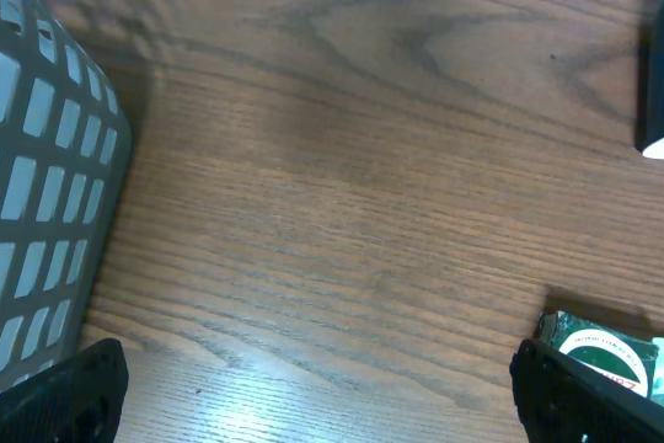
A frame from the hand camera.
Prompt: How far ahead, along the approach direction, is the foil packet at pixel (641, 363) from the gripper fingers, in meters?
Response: Roughly 0.111 m ahead of the tips.

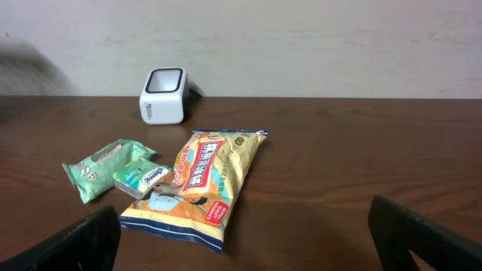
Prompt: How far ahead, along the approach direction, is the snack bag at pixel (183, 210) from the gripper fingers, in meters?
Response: Roughly 0.126 m ahead of the tips.

